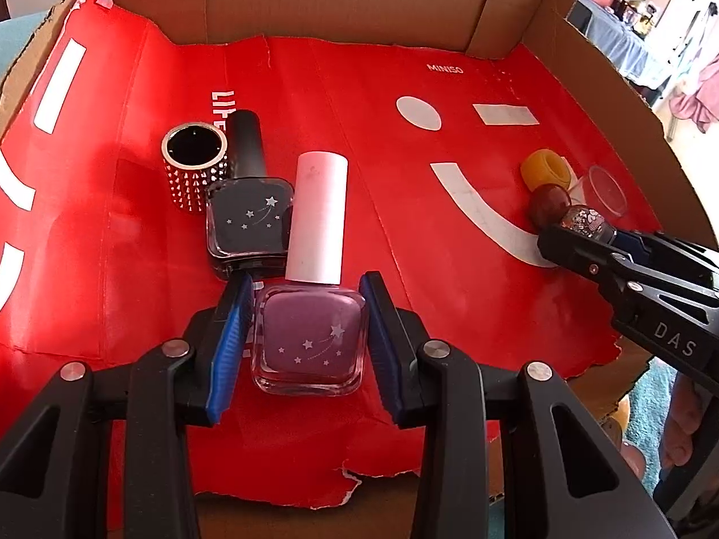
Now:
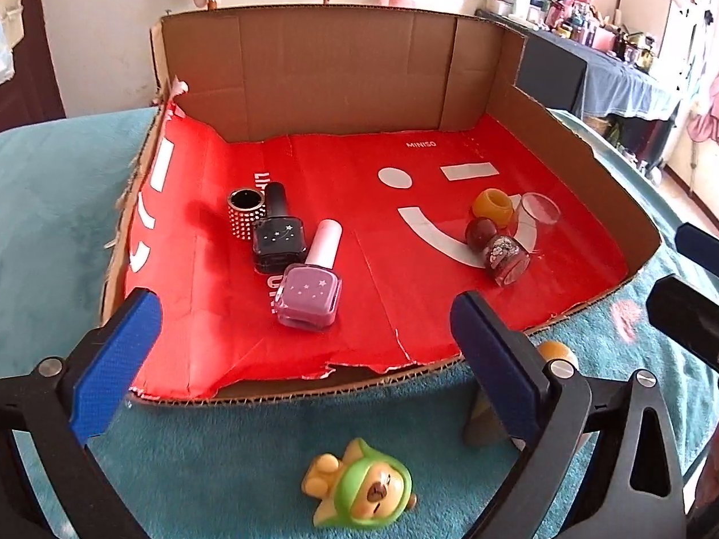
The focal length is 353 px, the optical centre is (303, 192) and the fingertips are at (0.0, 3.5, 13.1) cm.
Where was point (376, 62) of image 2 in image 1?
out of view
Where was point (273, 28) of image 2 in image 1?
out of view
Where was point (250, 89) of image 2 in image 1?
out of view
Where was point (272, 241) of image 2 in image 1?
[241, 229]
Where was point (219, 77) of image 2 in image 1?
out of view
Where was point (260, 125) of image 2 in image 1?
[225, 20]
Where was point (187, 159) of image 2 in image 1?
[106, 71]
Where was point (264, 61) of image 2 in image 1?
out of view
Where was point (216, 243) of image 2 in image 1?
[143, 220]
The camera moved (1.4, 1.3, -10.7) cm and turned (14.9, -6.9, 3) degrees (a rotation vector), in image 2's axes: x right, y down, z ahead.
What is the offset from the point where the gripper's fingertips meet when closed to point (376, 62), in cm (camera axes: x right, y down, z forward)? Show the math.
Same point in image 1: out of view, so can't triangulate
Estimated depth ≈ 32.2 cm
Right of the camera ≈ 7.1 cm
Down from the camera ≈ -12.6 cm
From the fingertips = (right, down, depth) − fingertips = (7.1, -12.6, 32.2) − (0.0, 3.5, 13.1) = (7.1, -16.1, 19.1) cm
Would closing now pinch that exact spot? no
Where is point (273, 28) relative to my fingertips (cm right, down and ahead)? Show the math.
Same point in image 1: out of view, so can't triangulate
Estimated depth ≈ 28.6 cm
Right of the camera ≈ -2.7 cm
Down from the camera ≈ -14.5 cm
From the fingertips = (right, down, depth) − fingertips = (-2.7, -14.5, 28.6) − (0.0, 3.5, 13.1) = (-2.7, -18.0, 15.5) cm
Would closing now pinch that exact spot? no
